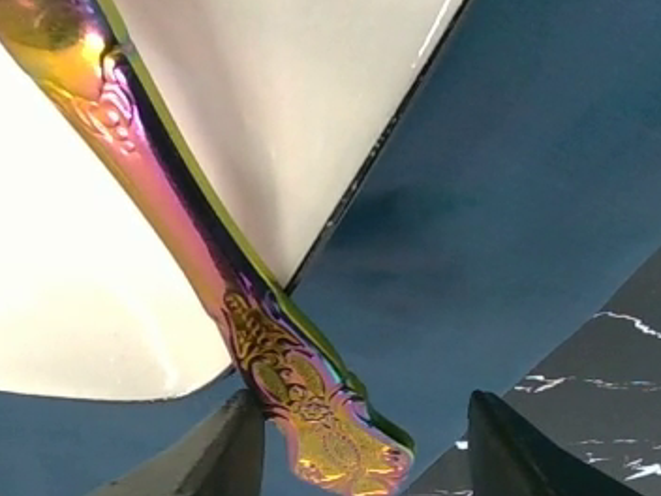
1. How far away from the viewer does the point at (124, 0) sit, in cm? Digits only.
9.4
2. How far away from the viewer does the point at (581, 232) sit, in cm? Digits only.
16.3
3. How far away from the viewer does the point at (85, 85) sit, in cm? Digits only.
9.1
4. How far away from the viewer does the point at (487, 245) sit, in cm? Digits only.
16.4
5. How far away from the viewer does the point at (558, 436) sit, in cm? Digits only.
23.5
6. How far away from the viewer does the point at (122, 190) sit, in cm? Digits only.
11.3
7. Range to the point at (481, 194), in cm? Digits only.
15.3
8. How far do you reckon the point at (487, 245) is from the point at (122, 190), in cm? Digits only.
8.4
